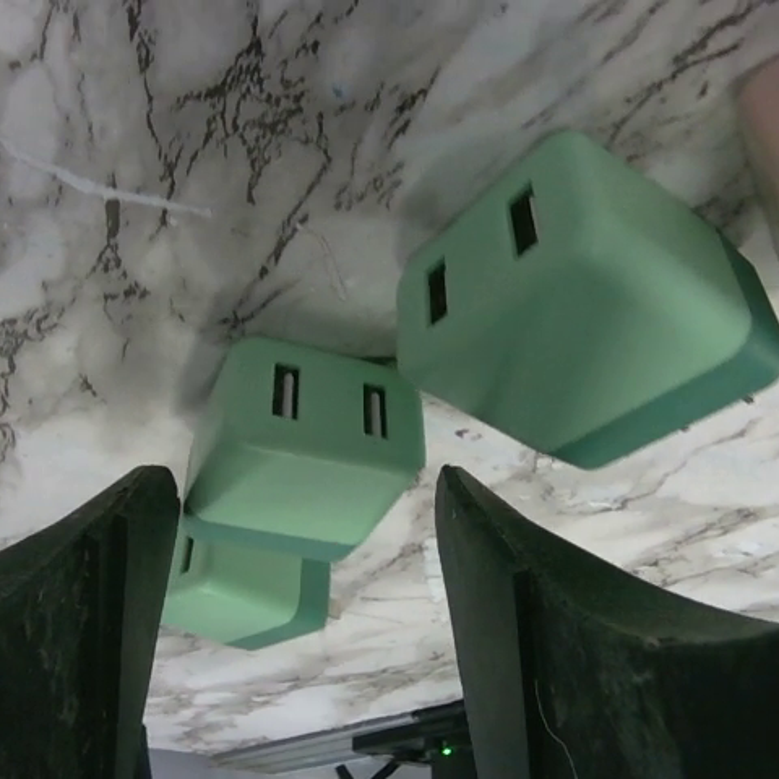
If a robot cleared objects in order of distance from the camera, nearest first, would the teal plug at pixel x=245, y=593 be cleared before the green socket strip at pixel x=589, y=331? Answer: no
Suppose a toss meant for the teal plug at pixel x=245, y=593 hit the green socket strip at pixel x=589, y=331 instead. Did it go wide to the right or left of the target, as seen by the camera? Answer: right
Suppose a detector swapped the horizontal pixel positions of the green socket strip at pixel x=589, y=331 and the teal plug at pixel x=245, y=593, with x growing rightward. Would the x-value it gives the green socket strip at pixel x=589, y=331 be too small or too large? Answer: too small
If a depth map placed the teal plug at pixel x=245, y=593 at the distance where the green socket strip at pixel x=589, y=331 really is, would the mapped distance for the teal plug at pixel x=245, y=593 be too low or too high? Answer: too low
